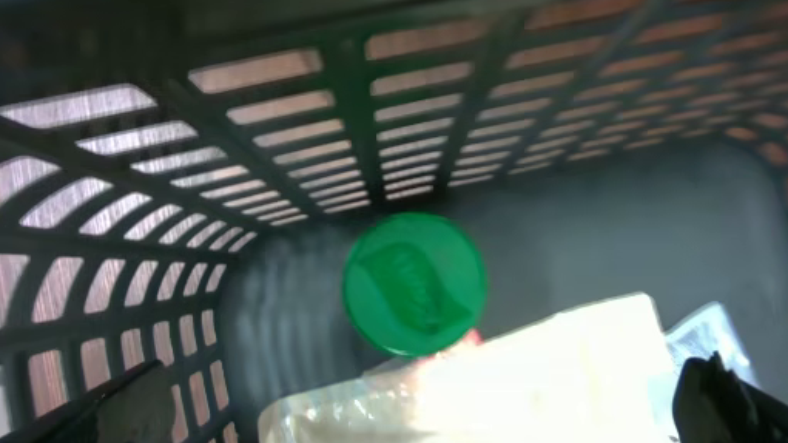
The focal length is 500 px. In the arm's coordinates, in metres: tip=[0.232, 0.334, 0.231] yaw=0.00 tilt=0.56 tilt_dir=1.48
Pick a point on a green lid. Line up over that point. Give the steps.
Green lid: at (414, 272)
Spot straight below the gripper: (405, 313)
Error right in the image ≈ 0.003 m
Error up in the image ≈ 0.019 m
Image right, in the arm's axes = (cos(yaw), sin(yaw)) = (cos(0.00), sin(0.00)) = (1.000, 0.000)
Image up, in the arm's axes = (-sin(yaw), cos(yaw)) = (0.000, 1.000)
Move = error right * image right + error up * image up = 0.003 * (1.000, 0.000) + 0.019 * (0.000, 1.000) = (0.003, 0.019) m
Target = tip + move = (0.232, 0.334) + (0.003, 0.019) = (0.235, 0.353) m
Length of the move = sqrt(0.003^2 + 0.019^2) = 0.019 m
Already lined up (within 0.02 m)? 0.019 < 0.02, so yes
